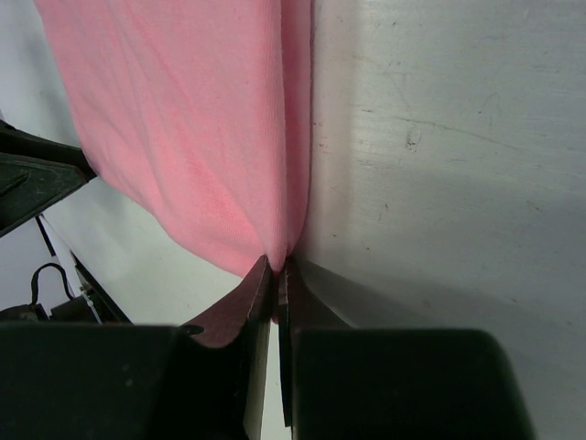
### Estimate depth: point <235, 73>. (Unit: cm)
Around 11.5 cm.

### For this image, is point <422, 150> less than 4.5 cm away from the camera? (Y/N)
N.

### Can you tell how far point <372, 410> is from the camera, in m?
Around 0.030 m.

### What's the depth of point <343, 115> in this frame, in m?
Around 0.103 m.

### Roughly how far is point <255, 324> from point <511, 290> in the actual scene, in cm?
Around 6.2 cm.

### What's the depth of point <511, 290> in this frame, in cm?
Around 8.7 cm.

